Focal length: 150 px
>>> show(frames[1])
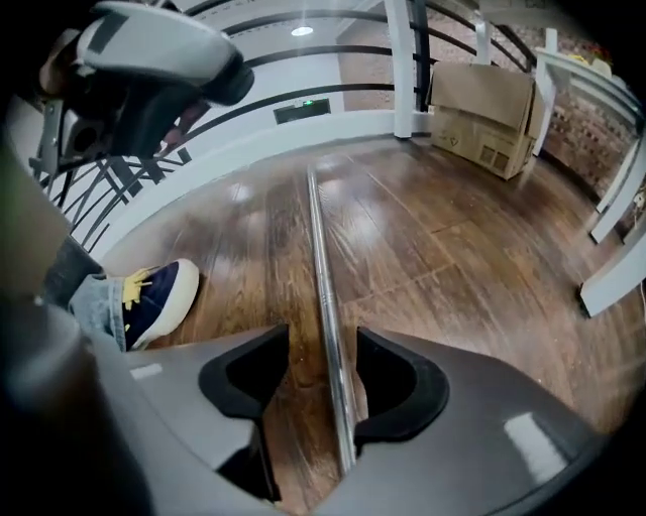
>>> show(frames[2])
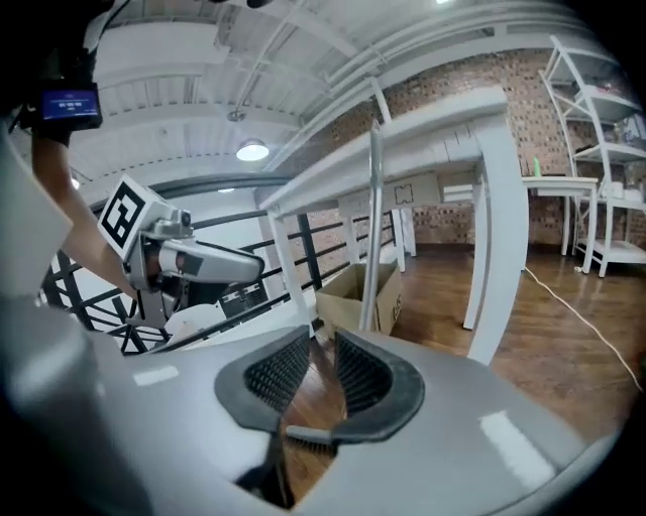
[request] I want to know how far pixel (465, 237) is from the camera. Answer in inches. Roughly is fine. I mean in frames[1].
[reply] 7 inches.
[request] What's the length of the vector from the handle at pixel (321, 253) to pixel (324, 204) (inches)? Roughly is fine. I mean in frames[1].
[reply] Best guess: 4 inches.
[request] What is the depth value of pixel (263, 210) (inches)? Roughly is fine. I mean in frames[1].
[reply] 11 inches, roughly.
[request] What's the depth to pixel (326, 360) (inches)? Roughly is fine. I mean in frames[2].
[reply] Estimated at 25 inches.
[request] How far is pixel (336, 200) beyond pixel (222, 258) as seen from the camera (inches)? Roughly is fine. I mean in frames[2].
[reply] by 28 inches
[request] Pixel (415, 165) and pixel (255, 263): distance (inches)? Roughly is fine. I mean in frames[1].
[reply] Roughly 17 inches in a straight line.
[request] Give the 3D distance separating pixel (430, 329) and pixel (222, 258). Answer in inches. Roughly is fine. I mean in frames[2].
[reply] My estimate is 36 inches.
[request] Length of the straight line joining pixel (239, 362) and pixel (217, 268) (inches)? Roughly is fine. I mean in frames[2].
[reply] I get 4 inches.
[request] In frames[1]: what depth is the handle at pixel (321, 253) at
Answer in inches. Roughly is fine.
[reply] Somewhere near 8 inches.
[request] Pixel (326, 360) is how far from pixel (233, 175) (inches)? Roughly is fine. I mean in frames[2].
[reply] My estimate is 37 inches.
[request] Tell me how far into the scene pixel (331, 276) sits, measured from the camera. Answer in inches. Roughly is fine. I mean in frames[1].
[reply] Roughly 7 inches from the viewpoint.
